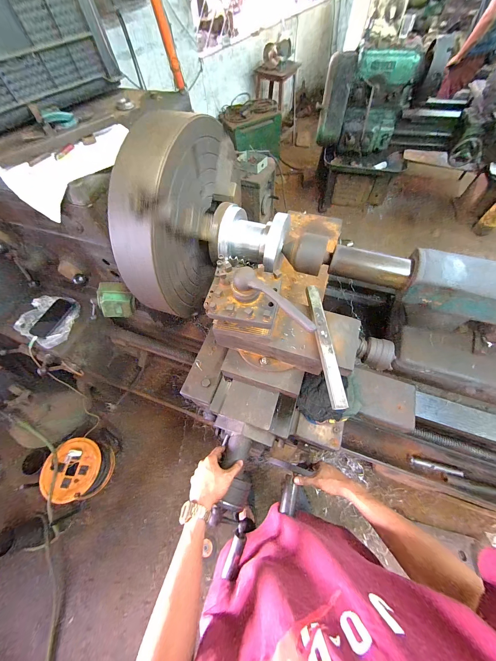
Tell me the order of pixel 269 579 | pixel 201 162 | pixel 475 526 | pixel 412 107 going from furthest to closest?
1. pixel 412 107
2. pixel 475 526
3. pixel 201 162
4. pixel 269 579

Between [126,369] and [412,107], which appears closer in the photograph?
[126,369]

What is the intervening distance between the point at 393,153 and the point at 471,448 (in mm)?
2077

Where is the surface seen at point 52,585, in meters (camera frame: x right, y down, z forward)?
(-0.881, 1.151, 1.058)

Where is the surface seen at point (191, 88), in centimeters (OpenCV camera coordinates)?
(-45.6, -194.7, 188.6)

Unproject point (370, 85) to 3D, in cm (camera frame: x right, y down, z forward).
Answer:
(78.7, -158.1, 151.0)

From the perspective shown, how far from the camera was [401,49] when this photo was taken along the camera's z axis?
1444 millimetres

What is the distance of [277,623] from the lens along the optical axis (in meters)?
0.28

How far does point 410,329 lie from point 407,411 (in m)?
0.22

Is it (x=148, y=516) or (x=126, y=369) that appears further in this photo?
(x=148, y=516)

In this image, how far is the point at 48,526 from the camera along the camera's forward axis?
1.09 m

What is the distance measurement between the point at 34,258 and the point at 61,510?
1.15m

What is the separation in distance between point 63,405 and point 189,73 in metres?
2.51

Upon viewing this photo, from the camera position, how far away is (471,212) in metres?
1.99

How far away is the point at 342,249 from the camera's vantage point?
56.1 cm

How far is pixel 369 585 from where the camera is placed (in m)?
0.29

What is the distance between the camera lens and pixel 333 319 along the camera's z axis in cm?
56.6

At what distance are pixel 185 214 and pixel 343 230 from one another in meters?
2.04

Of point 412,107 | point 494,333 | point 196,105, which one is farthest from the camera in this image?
point 196,105

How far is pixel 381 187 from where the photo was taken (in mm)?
1994

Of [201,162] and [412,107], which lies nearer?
[201,162]

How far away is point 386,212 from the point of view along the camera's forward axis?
2058 millimetres

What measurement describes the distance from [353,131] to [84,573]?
3.02 meters
